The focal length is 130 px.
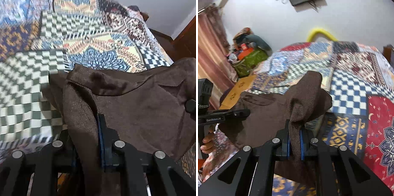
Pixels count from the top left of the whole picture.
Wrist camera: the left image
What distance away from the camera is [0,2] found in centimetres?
23.4

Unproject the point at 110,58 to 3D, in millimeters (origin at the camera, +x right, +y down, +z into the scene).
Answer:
(26, -82, 270)

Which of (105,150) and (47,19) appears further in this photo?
(47,19)

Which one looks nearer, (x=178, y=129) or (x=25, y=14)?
(x=178, y=129)

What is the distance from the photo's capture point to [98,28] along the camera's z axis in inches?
12.42

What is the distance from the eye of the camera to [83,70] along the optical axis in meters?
0.16

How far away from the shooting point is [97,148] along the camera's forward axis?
0.292 ft

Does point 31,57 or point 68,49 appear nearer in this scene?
point 31,57

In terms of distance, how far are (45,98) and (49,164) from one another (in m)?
0.14

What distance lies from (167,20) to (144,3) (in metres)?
0.61

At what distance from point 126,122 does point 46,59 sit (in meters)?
0.19

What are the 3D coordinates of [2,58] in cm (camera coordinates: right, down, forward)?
(-22.5, -8.8, 24.1)

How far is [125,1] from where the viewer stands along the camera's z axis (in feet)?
3.86

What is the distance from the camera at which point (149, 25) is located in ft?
5.32

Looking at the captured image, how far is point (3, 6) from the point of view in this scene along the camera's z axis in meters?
0.24

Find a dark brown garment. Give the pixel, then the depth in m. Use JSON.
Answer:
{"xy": [142, 108], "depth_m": 0.168}

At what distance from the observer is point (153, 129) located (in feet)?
0.53

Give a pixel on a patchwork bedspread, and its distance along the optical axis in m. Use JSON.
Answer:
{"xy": [3, 98], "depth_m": 0.189}

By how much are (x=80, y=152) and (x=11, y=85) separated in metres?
0.19
